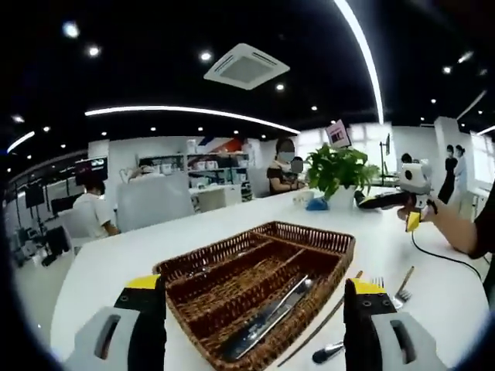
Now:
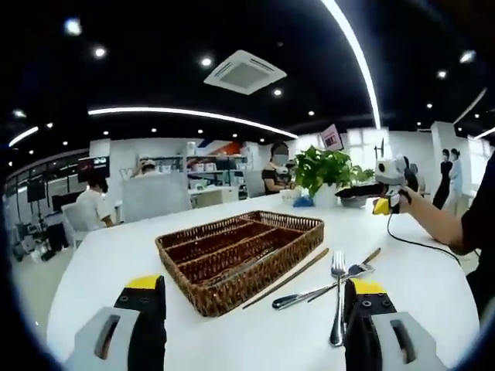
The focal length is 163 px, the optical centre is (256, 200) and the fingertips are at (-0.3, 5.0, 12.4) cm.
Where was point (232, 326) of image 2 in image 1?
out of view
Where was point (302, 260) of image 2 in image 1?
[337, 288]
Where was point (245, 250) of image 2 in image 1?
[270, 283]
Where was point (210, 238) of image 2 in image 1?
[222, 266]
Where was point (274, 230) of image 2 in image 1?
[301, 253]
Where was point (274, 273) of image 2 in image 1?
[311, 316]
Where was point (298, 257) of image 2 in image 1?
[334, 287]
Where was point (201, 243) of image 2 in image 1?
[211, 275]
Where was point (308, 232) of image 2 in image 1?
[343, 256]
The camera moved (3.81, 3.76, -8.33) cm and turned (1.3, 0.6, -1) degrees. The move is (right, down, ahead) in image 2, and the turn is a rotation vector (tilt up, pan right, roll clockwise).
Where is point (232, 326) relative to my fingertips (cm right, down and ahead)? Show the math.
Same point in image 1: out of view, so can't triangulate
Depth by eye ~ 15.0 cm
Right of the camera ~ -2.8 cm
Down from the camera ~ 14.9 cm
From the fingertips = (right, down, depth) - fingertips = (-2.8, 14.9, 15.0) - (-0.3, 5.0, 12.4) = (-2.5, 9.9, 2.6) cm
Between the fingers? no
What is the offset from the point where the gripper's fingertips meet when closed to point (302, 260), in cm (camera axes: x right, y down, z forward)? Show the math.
Same point in image 1: (337, 288)
Lens distortion: too large to triangulate
Depth by eye ~ 30.7 cm
Right of the camera ~ 9.4 cm
Down from the camera ~ 12.1 cm
From the fingertips = (right, down, depth) - fingertips = (9.4, 12.1, 30.7) - (-0.3, 5.0, 12.4) = (9.7, 7.1, 18.3) cm
Between the fingers? no
